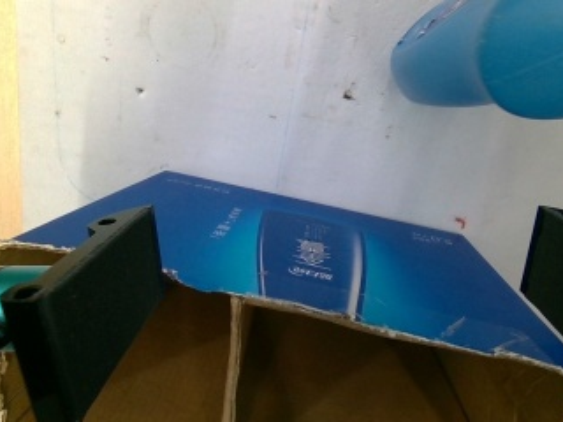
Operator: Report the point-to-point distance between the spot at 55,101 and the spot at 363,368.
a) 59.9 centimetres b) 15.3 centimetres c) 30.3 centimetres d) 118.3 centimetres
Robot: c) 30.3 centimetres
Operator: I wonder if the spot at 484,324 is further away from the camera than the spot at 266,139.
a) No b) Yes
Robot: a) No
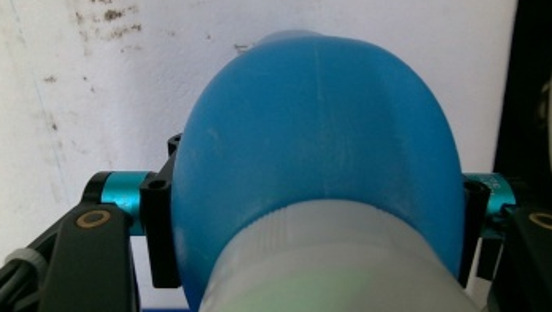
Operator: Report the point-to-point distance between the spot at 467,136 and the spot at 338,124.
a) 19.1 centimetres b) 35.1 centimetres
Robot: a) 19.1 centimetres
